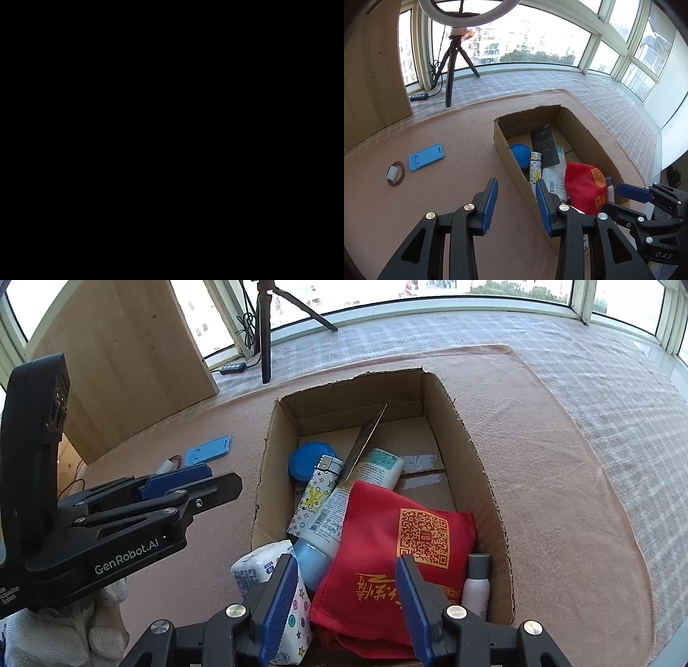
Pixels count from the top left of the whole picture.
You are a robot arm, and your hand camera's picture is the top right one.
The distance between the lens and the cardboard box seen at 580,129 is 257 mm.
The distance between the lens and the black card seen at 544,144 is 247 mm.
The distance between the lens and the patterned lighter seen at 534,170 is 214 mm.
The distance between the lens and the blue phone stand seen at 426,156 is 215 mm.
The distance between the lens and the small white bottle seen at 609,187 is 201 mm.
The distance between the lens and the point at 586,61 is 643 mm.
